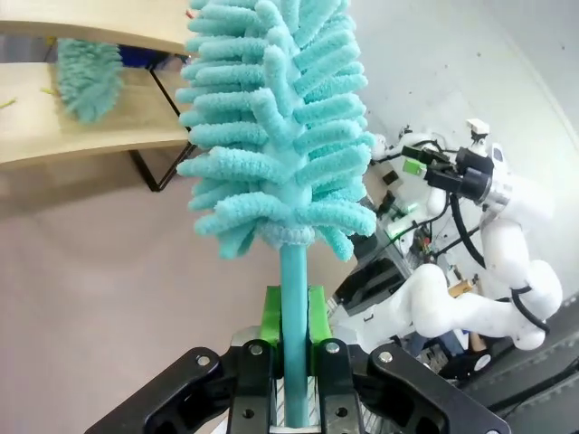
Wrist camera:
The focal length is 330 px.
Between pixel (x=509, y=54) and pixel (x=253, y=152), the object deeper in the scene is pixel (x=509, y=54).
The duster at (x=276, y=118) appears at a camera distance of 10 centimeters.
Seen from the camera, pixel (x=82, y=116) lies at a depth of 39 centimeters.
